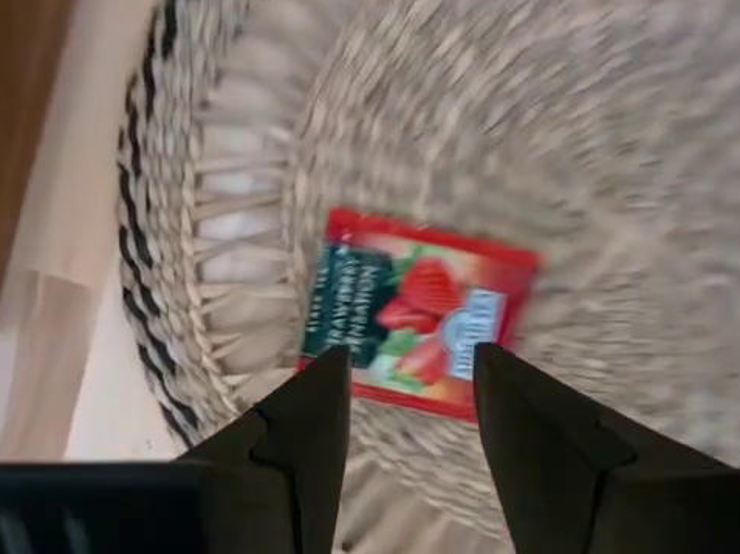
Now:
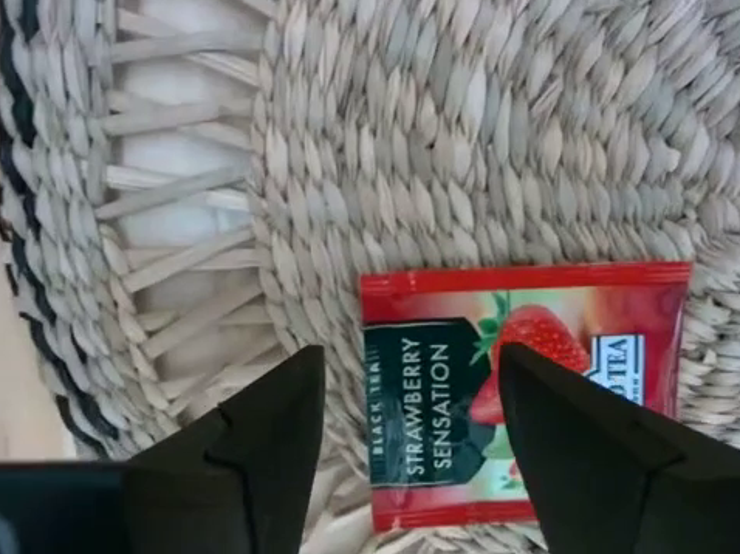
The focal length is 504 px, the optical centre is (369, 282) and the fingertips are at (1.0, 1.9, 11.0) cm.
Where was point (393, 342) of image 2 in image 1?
[340, 258]
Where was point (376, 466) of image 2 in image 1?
[308, 340]
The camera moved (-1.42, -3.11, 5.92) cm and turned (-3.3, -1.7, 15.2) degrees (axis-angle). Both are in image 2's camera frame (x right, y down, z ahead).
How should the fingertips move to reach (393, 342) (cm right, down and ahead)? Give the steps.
In image 1: (340, 258)
Lens distortion: small
With the camera's turn undone = (340, 258) rotated by (3.3, 1.7, -15.2) degrees = (346, 236)
Disparity in y = 236 − 342 = -106 px
Pixels from centre = 236 − 282 = -46 px
Depth = (focal length × move down − pixels from centre × move ahead) / disparity = (504 × (-3.11) − (-46) × 5.92) / (-106) = (-1567.44 − (-272.32)) / (-106) = -1295.12 / (-106) = 12.2 cm
Right of the camera = (x − centre x) × depth / focal length = (393 − 369) × 12.2 / 504 = 0.6 cm
Down from the camera = (y − centre y) × depth / focal length = (342 − 282) × 12.2 / 504 = 1.5 cm
Offset = (right, down, depth) − fingertips = (0.6, 1.5, 12.2) − (1.0, 1.9, 11.0) = (-0.4, -0.4, 1.2) cm
Between the fingers? maybe
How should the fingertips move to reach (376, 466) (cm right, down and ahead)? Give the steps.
In image 1: (308, 340)
Lens distortion: small
With the camera's turn undone = (308, 340) rotated by (3.3, 1.7, -15.2) degrees = (337, 323)
Disparity in y = 323 − 466 = -143 px
Pixels from centre = 323 − 282 = 41 px
Depth = (focal length × move down − pixels from centre × move ahead) / disparity = (504 × (-3.11) − 41 × 5.92) / (-143) = (-1567.44 − 242.72) / (-143) = -1810.16 / (-143) = 12.7 cm
Right of the camera = (x − centre x) × depth / focal length = (376 − 369) × 12.7 / 504 = 0.2 cm
Down from the camera = (y − centre y) × depth / focal length = (466 − 282) × 12.7 / 504 = 4.6 cm
Offset = (right, down, depth) − fingertips = (0.2, 4.6, 12.7) − (1.0, 1.9, 11.0) = (-0.8, 2.7, 1.7) cm
Between the fingers? no
